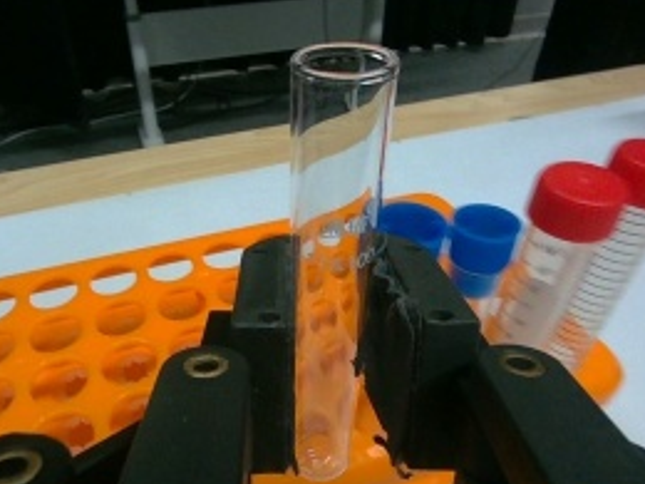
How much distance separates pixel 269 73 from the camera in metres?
2.205

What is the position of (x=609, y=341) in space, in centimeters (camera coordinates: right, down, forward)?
(13.3, 4.7, 26.0)

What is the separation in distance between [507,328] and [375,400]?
3.29 inches

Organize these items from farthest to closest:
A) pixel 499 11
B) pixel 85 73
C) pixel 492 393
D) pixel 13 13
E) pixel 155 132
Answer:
pixel 499 11, pixel 85 73, pixel 155 132, pixel 13 13, pixel 492 393

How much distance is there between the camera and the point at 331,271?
8.0 cm

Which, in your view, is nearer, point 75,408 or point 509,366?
point 509,366

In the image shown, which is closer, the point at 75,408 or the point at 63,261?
the point at 75,408

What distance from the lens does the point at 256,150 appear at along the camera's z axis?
43.8cm

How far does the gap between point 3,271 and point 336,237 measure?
262 millimetres

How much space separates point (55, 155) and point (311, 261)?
176.5cm

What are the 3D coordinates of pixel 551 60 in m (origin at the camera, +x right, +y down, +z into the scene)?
(0.589, -0.467, 1.456)

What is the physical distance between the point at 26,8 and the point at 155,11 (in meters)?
0.346

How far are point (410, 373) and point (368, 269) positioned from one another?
0.66 inches

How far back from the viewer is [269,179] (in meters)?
0.361

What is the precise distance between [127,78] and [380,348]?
2159 millimetres

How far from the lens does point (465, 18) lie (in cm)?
245.0

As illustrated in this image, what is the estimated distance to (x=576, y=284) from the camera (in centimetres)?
14.8

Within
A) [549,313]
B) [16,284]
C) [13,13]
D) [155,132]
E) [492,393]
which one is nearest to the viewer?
[492,393]

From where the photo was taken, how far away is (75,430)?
0.507ft

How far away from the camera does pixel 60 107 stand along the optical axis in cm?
151.0

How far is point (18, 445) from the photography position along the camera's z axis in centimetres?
5.7

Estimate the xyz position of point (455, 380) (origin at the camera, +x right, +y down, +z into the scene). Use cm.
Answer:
(1.9, 2.0, 7.8)

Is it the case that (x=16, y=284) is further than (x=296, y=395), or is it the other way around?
(x=16, y=284)
